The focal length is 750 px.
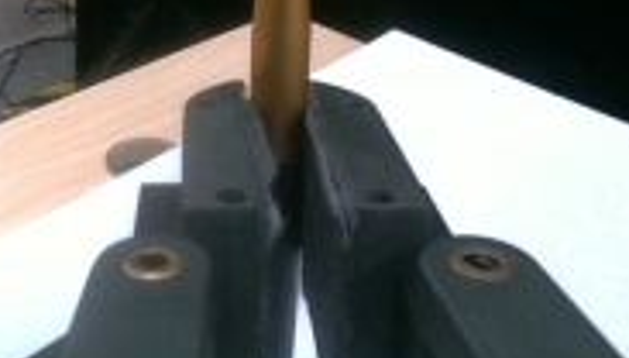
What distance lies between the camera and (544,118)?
0.505 metres

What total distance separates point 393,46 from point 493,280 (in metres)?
0.501

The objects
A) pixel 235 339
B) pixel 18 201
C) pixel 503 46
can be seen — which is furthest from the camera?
pixel 503 46

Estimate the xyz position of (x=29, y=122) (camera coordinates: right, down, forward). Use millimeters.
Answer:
(-171, -33, 428)

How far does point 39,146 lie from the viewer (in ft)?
1.345

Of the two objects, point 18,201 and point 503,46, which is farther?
point 503,46

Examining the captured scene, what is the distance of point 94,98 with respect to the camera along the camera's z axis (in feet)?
1.521

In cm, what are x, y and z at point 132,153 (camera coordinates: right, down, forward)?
(-10.5, -1.5, 42.0)

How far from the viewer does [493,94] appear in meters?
0.520

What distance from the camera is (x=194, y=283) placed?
0.066m

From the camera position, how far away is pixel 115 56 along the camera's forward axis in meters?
1.469

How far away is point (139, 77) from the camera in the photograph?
1.627 feet

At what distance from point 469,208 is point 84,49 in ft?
3.843

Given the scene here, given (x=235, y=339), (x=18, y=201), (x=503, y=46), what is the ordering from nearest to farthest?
(x=235, y=339) < (x=18, y=201) < (x=503, y=46)

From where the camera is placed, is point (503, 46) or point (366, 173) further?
point (503, 46)

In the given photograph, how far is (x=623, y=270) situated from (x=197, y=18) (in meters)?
1.237

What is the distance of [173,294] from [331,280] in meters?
0.024

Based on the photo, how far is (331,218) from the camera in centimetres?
8.4

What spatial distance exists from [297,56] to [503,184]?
350 mm

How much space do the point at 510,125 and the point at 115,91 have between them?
0.253 meters

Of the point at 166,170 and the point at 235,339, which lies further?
the point at 166,170

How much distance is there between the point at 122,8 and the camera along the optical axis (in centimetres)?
142.1

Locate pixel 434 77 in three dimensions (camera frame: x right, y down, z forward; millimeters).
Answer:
(81, -71, 528)
